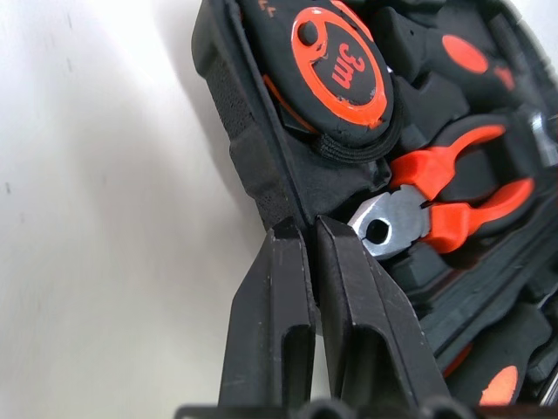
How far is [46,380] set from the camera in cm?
8.9

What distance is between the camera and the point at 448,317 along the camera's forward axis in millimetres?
121

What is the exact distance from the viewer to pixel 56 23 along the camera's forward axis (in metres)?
0.121

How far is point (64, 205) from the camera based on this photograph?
0.103 metres

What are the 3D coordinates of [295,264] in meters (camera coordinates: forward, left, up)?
(0.071, -0.004, -0.011)

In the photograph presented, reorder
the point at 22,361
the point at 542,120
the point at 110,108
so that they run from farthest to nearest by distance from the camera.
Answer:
the point at 542,120
the point at 110,108
the point at 22,361

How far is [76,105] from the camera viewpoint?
11.4 centimetres

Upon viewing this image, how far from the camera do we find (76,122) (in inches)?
4.40

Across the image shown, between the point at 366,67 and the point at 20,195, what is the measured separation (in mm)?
114

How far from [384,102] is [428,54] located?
0.044 meters

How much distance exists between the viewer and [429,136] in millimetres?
136

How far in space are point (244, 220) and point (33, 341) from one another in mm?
71

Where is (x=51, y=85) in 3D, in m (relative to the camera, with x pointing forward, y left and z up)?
(0.112, 0.074, 0.041)

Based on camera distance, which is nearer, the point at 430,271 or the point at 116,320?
the point at 116,320

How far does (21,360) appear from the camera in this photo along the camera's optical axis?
89 millimetres

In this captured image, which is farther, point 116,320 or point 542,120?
point 542,120

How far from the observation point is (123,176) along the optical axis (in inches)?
4.44

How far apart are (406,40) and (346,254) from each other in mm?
106

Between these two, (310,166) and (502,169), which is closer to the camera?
(310,166)

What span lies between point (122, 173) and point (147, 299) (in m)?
0.042

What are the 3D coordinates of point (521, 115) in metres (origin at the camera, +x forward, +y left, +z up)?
(0.164, -0.117, 0.045)

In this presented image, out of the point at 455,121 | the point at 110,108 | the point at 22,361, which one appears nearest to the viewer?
the point at 22,361

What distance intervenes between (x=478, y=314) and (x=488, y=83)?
0.340 ft
